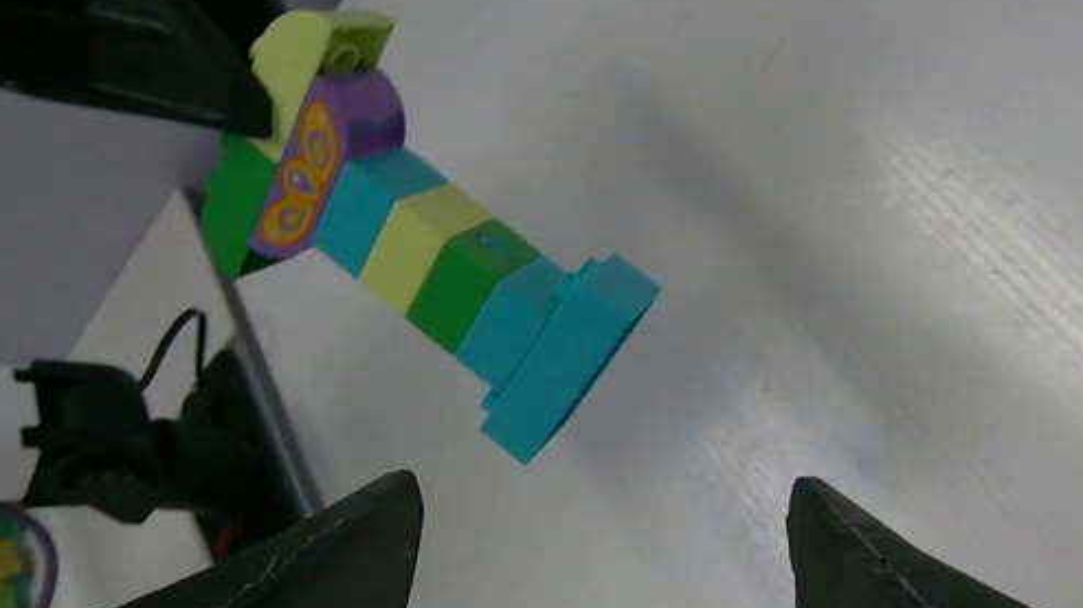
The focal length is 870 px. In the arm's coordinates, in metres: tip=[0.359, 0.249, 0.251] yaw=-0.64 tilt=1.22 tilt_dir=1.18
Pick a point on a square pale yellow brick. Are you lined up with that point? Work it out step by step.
Square pale yellow brick: at (422, 222)
Spot straight below the gripper: (956, 561)
Offset right in the image ≈ -0.093 m
Offset up in the image ≈ 0.090 m
Image right, in the arm's axes = (cos(yaw), sin(yaw)) = (cos(-0.64), sin(-0.64)) = (0.802, -0.597)
Image up, in the arm's axes = (-sin(yaw), cos(yaw)) = (0.597, 0.802)
Move = offset right * image right + offset up * image up = -0.093 * (0.802, -0.597) + 0.090 * (0.597, 0.802) = (-0.021, 0.128) m
New position = tip + move = (0.359, 0.249) + (-0.021, 0.128) = (0.338, 0.377) m
Length of the move = sqrt((-0.021)^2 + 0.128^2) = 0.130 m
Lined up (within 0.02 m)? 0.130 >= 0.02, so no
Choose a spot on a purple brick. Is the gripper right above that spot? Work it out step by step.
Purple brick: at (354, 115)
Spot straight below the gripper: (956, 561)
Offset right in the image ≈ -0.102 m
Offset up in the image ≈ 0.119 m
Image right, in the arm's axes = (cos(yaw), sin(yaw)) = (cos(-0.64), sin(-0.64)) = (0.802, -0.597)
Image up, in the arm's axes = (-sin(yaw), cos(yaw)) = (0.597, 0.802)
Move = offset right * image right + offset up * image up = -0.102 * (0.802, -0.597) + 0.119 * (0.597, 0.802) = (-0.011, 0.156) m
New position = tip + move = (0.359, 0.249) + (-0.011, 0.156) = (0.348, 0.405) m
Length of the move = sqrt((-0.011)^2 + 0.156^2) = 0.156 m
Lined up (within 0.02 m)? 0.156 >= 0.02, so no
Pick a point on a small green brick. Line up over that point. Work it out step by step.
Small green brick: at (475, 257)
Spot straight below the gripper: (956, 561)
Offset right in the image ≈ -0.083 m
Offset up in the image ≈ 0.081 m
Image right, in the arm's axes = (cos(yaw), sin(yaw)) = (cos(-0.64), sin(-0.64)) = (0.802, -0.597)
Image up, in the arm's axes = (-sin(yaw), cos(yaw)) = (0.597, 0.802)
Move = offset right * image right + offset up * image up = -0.083 * (0.802, -0.597) + 0.081 * (0.597, 0.802) = (-0.018, 0.115) m
New position = tip + move = (0.359, 0.249) + (-0.018, 0.115) = (0.341, 0.364) m
Length of the move = sqrt((-0.018)^2 + 0.115^2) = 0.116 m
Already lined up (within 0.02 m)? 0.116 >= 0.02, so no
